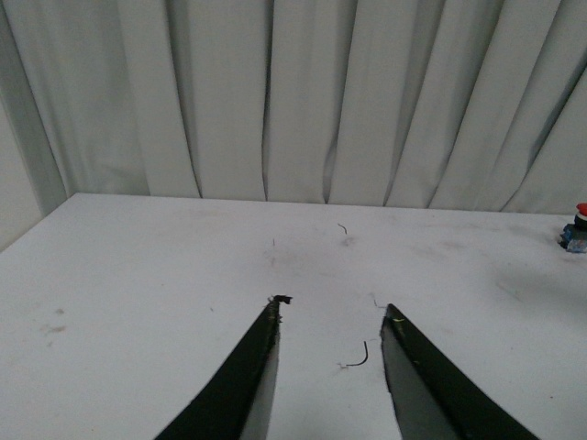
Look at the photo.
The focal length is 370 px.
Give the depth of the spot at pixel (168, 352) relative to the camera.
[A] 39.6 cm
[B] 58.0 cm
A
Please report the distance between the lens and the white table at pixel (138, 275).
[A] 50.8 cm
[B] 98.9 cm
A
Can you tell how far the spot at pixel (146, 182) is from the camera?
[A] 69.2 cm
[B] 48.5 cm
A
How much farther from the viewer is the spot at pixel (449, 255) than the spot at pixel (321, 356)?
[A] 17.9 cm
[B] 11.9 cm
A
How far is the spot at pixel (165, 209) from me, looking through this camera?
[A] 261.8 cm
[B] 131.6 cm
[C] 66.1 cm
C
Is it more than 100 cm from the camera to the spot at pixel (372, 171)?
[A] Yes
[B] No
B
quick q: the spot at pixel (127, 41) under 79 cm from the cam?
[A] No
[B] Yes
B
